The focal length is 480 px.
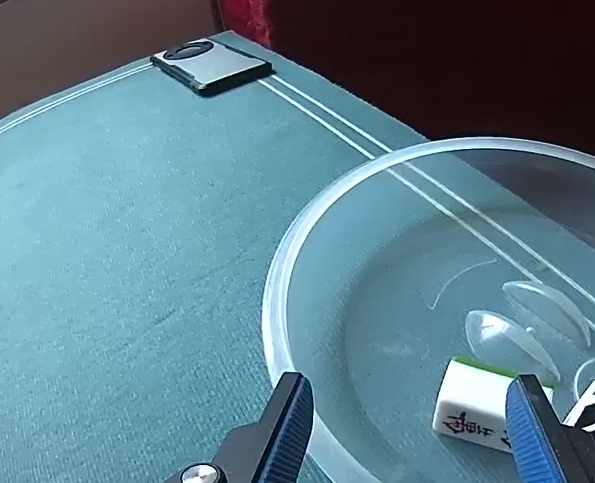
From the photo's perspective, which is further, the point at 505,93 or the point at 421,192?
the point at 505,93

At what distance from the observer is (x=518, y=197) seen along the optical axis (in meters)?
0.262

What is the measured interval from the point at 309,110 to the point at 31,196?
0.229 m

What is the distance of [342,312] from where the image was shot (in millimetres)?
216

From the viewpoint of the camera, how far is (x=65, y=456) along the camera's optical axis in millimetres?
177

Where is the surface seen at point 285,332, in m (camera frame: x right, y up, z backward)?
(-0.005, -0.032, -0.170)

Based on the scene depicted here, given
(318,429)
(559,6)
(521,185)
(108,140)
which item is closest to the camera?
(318,429)

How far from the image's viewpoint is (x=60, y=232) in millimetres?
291

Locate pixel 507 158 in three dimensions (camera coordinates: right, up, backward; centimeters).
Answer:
(11.8, 4.8, -25.3)

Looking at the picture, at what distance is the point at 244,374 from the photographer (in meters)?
0.199

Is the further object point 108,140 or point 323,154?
point 108,140

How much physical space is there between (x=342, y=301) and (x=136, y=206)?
0.157 m

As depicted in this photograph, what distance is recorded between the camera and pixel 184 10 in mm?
653

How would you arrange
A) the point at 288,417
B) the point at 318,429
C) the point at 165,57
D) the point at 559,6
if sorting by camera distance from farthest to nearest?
the point at 559,6 > the point at 165,57 > the point at 318,429 > the point at 288,417

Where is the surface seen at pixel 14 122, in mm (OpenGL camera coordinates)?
(-320, 129, -455)

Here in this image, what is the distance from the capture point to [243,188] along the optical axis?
0.979ft

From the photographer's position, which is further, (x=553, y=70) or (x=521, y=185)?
(x=553, y=70)

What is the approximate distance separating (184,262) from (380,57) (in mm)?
423

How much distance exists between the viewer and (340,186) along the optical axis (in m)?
0.231

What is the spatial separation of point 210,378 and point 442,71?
1.862 ft

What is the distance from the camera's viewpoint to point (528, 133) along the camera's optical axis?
2.613ft

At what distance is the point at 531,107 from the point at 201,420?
2.610 ft

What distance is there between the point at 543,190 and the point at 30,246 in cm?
32.4
